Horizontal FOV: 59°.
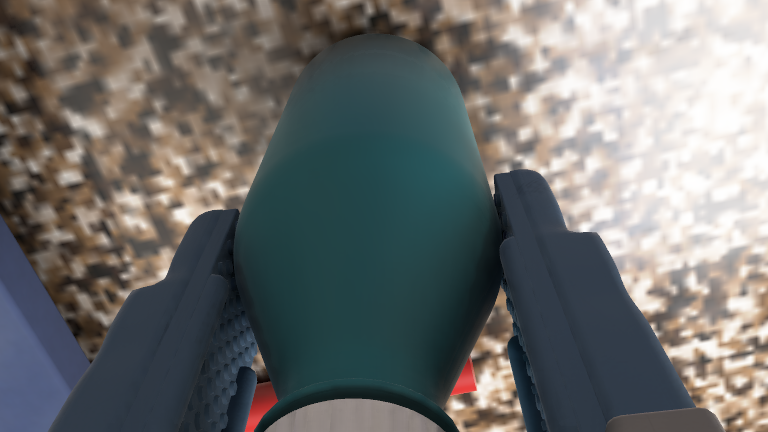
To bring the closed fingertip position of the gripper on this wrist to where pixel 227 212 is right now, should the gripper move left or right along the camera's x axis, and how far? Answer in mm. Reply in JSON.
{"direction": "left", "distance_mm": 32}

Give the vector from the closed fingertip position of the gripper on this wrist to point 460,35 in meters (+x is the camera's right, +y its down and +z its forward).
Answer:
(0.025, -0.061, 0.052)

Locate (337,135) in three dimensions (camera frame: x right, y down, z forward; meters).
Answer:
(-0.009, -0.015, 0.129)

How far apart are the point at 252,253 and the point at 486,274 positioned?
0.140 ft

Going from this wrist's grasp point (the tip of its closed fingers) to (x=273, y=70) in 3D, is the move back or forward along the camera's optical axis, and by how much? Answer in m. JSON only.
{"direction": "forward", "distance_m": 0.058}

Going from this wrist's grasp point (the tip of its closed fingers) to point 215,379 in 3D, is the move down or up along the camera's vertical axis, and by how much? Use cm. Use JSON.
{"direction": "down", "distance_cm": 2.3}

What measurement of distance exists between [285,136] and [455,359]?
63 millimetres

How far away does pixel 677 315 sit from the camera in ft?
0.83

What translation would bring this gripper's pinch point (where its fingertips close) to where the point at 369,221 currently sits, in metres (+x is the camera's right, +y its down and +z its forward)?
(0.000, -0.006, -0.041)

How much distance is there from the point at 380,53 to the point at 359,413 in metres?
0.12

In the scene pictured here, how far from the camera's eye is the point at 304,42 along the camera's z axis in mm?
207

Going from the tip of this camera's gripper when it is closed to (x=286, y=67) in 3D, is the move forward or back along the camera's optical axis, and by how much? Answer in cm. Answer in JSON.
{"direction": "forward", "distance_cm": 5.7}

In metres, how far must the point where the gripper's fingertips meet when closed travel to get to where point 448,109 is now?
0.04

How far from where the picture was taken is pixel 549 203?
129 mm

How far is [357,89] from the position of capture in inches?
6.01

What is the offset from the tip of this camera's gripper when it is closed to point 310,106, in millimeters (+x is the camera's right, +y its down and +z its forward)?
(-14, -31, -1)

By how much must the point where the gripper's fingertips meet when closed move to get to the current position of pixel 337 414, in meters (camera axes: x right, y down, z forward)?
(-0.003, 0.017, -0.072)

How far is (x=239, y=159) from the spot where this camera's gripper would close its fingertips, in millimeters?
89

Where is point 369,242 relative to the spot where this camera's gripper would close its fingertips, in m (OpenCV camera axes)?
(0.000, -0.002, -0.044)

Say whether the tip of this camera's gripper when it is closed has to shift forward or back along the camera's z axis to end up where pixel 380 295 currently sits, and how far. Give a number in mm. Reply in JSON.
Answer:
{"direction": "back", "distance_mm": 50}
